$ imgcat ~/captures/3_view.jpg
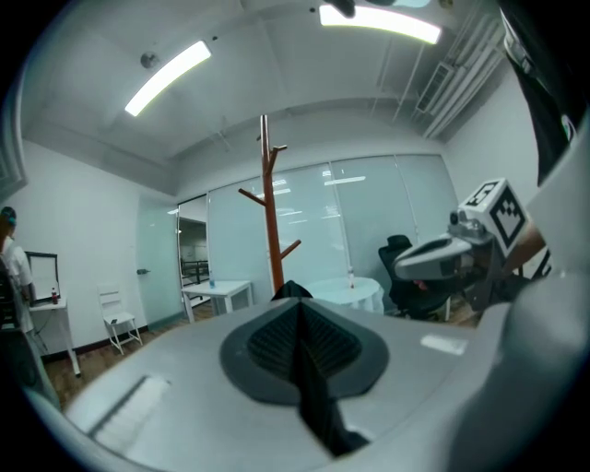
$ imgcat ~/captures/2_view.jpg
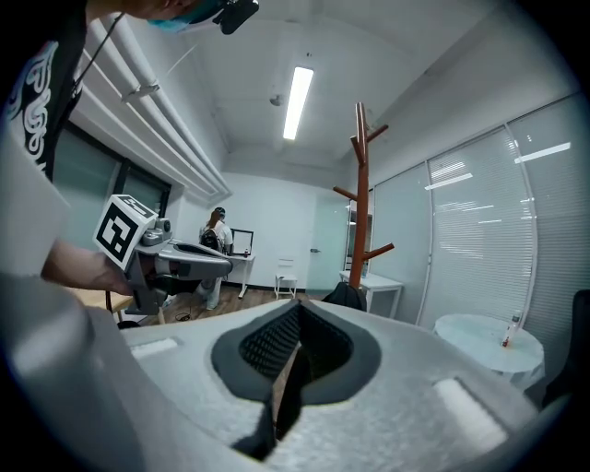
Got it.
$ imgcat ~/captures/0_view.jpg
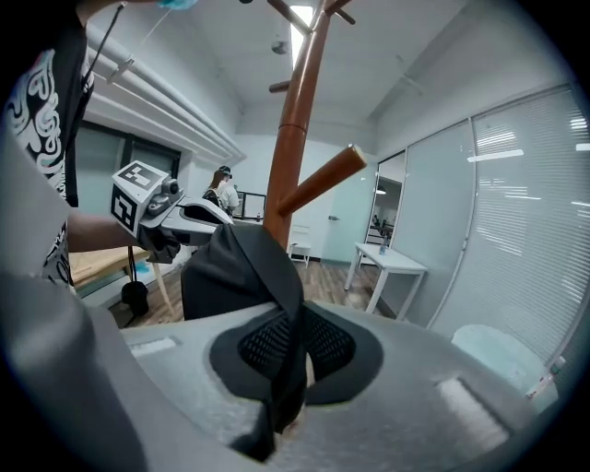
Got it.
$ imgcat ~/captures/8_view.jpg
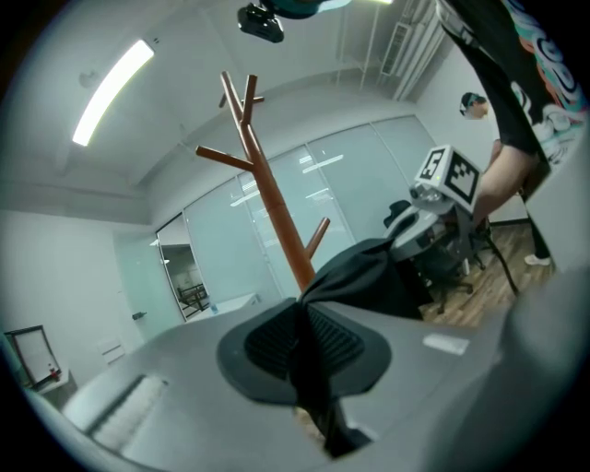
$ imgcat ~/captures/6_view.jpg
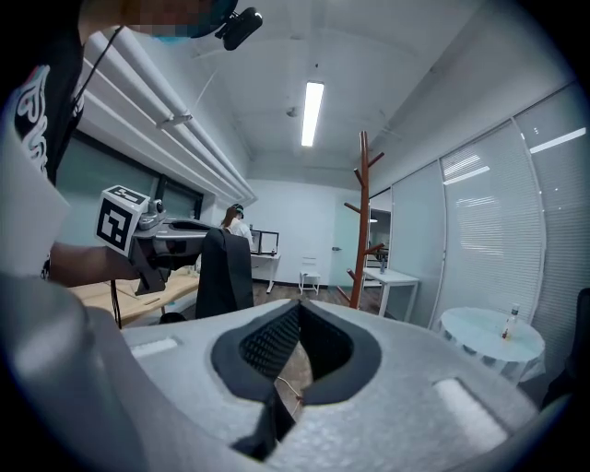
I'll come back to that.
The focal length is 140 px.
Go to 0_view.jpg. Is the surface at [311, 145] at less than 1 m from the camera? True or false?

false

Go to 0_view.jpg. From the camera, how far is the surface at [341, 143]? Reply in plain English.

From where the picture was taken, the surface at [341, 143] is about 2.56 m away.

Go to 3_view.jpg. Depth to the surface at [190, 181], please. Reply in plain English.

The surface at [190, 181] appears at a camera distance of 2.41 m.

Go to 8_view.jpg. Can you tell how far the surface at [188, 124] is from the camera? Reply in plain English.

Seen from the camera, the surface at [188, 124] lies at a depth of 1.47 m.

